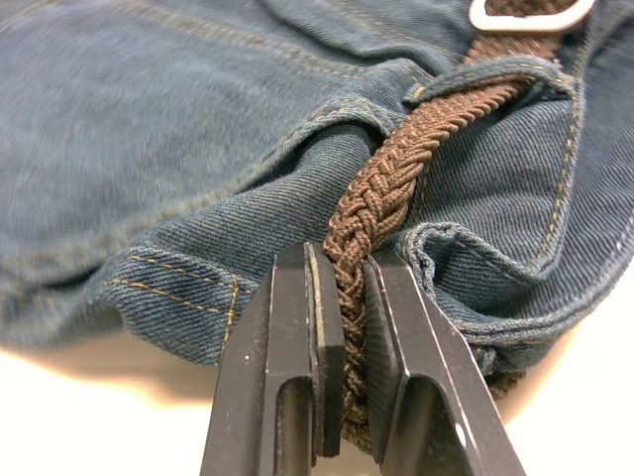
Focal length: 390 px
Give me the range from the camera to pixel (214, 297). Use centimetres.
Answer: about 9.5 centimetres
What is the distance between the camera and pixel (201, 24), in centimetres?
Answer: about 18.0 centimetres
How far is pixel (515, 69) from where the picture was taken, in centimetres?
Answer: about 11.0 centimetres
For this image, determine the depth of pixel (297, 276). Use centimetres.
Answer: about 7.6 centimetres
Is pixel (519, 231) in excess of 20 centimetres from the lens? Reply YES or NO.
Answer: NO
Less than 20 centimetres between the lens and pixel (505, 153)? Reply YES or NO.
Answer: YES
